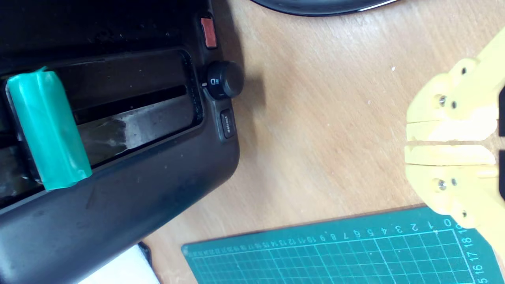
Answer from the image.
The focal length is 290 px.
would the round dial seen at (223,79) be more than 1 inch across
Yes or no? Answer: yes
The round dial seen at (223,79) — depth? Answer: 280 millimeters
